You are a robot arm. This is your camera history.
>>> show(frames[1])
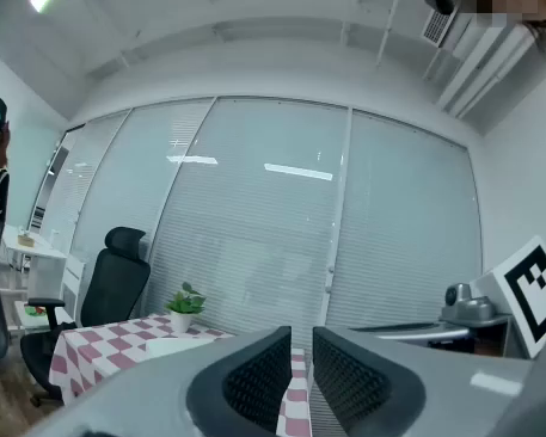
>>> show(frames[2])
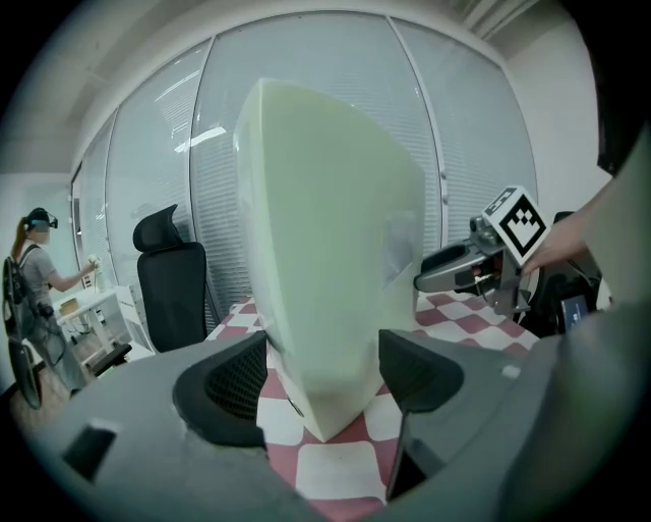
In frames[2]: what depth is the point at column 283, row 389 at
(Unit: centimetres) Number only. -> 20.9
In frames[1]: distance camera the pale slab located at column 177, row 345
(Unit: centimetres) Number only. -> 45.2
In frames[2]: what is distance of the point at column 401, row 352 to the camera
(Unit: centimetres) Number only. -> 6.2
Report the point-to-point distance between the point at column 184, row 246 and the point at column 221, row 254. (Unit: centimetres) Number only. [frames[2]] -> 16.0
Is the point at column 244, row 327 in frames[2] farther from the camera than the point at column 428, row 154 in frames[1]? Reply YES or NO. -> NO
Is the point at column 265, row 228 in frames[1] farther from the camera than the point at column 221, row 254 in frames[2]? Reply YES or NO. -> YES
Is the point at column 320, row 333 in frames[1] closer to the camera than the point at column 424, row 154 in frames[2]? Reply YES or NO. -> YES
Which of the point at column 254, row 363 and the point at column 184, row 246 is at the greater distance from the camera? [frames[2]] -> point at column 184, row 246
